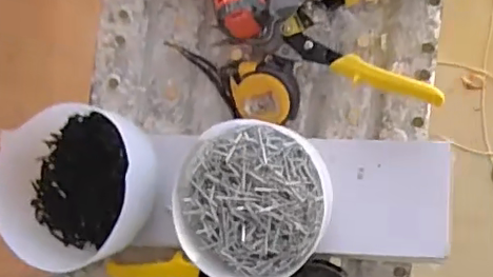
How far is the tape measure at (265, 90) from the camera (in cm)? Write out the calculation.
Opposite edges: (228, 90), (299, 90)
True size ≈ 7.4 cm
Size in the image = 299 − 228 = 71 px
Focal length ≈ 600 px
Depth = focal length × true size ÷ size in the image = 600 × 7.4 ÷ 71 = 62.5 cm
